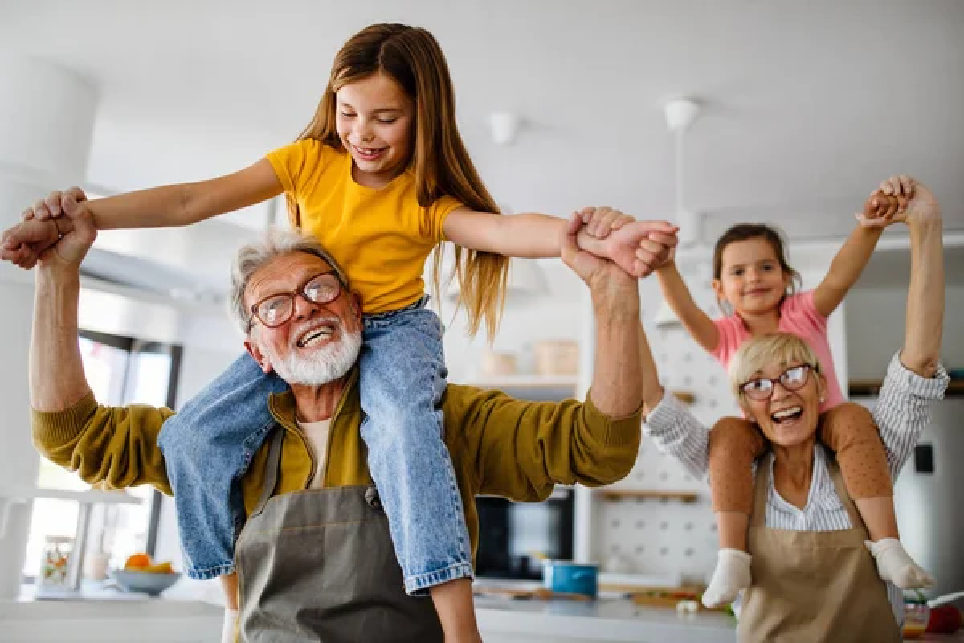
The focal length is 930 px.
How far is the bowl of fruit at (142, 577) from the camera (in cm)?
370.8
